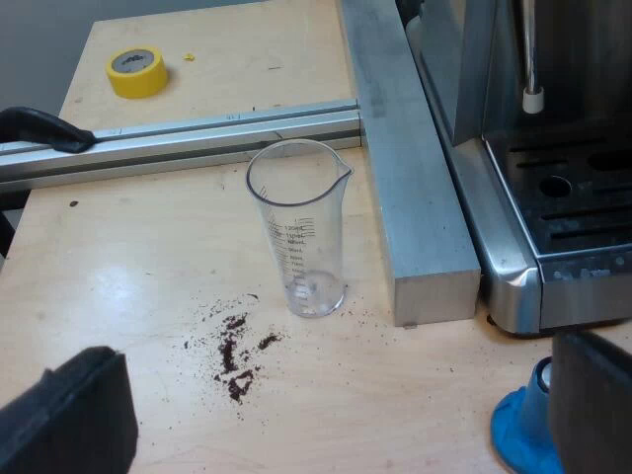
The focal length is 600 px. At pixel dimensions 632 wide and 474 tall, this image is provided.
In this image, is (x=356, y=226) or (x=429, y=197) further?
(x=356, y=226)

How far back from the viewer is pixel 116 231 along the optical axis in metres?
0.466

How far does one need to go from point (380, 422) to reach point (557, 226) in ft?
0.504

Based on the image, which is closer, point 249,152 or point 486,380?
point 486,380

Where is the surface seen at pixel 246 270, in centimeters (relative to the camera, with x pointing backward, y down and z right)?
(-42.8, 1.3, -5.5)

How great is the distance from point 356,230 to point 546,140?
0.469ft

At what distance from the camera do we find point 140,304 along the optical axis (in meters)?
0.416

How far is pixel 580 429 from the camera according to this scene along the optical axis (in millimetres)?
109

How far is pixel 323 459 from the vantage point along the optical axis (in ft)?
1.093

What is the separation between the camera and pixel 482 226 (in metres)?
0.366

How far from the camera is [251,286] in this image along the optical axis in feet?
1.369

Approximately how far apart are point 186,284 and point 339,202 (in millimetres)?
154

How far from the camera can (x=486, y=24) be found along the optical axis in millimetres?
359

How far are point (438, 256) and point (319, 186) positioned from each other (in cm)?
8.2

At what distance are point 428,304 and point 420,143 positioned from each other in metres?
0.122

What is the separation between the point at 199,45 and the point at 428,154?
33.4 centimetres

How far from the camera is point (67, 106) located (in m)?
0.580

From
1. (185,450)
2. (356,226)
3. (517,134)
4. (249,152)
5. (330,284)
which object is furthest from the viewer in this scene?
(249,152)

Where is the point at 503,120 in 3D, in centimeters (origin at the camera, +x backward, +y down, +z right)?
(-40.6, -8.9, 12.1)

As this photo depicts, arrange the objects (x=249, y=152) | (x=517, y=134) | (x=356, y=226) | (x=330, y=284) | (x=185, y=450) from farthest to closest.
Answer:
(x=249, y=152) > (x=356, y=226) > (x=517, y=134) > (x=330, y=284) > (x=185, y=450)

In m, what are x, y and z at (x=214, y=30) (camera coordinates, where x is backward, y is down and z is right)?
(-0.652, -0.240, -0.118)

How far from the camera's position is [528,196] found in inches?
14.61

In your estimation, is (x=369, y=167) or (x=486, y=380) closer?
(x=486, y=380)
